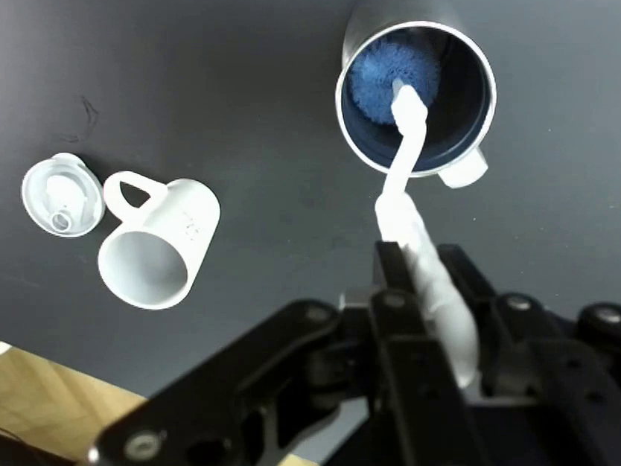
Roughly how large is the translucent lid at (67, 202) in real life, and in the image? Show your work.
Real size ≈ 8.7 cm
Endpoints: (36, 164), (89, 230)
Apparent size = √((89 − 36)² + (230 − 164)²) = 85 px
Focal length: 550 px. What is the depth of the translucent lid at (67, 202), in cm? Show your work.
Distance from the camera = focal length × real size / apparent size = 550 × 8.7 / 85 = 56.3 cm
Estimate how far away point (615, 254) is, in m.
0.57
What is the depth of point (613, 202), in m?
0.55
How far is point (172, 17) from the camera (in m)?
0.50
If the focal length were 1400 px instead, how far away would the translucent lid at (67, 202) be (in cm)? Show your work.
Distance from the camera = focal length × real size / apparent size = 1400 × 8.7 / 85 = 143.3 cm
